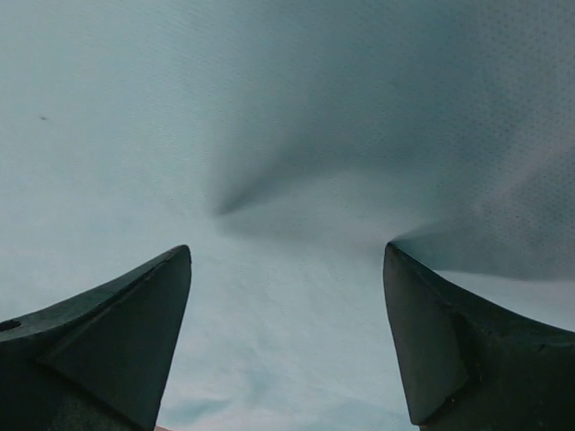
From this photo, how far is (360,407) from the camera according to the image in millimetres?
241

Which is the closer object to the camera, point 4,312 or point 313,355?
point 313,355

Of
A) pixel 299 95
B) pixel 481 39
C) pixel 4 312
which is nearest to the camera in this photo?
pixel 481 39

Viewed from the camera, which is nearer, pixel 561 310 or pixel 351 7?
pixel 351 7

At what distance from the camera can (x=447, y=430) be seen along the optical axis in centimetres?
8.6

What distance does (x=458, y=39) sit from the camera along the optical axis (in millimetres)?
97

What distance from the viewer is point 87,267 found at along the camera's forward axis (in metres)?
0.213

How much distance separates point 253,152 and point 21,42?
0.276ft

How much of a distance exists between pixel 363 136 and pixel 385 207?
2.9 centimetres

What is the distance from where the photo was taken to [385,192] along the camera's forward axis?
0.437 ft

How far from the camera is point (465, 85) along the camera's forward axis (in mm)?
104

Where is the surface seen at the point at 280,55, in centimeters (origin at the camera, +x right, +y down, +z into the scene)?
(-0.2, -4.5, 11.2)

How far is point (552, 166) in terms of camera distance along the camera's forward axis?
4.42 inches

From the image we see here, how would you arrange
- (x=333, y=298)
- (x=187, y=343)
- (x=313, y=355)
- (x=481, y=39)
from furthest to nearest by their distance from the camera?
(x=187, y=343) > (x=313, y=355) > (x=333, y=298) > (x=481, y=39)

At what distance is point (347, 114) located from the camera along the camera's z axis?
118 millimetres

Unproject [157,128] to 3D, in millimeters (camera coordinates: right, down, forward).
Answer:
(-46, -31, 140)

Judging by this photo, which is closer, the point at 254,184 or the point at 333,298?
the point at 254,184

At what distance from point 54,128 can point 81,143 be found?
11 millimetres

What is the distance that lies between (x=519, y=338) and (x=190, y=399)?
28.5 centimetres

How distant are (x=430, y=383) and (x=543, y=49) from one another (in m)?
0.086

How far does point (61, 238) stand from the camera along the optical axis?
0.658 ft

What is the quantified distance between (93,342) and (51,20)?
0.101 meters

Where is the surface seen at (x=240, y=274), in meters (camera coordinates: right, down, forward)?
(-0.022, 0.027, 0.183)
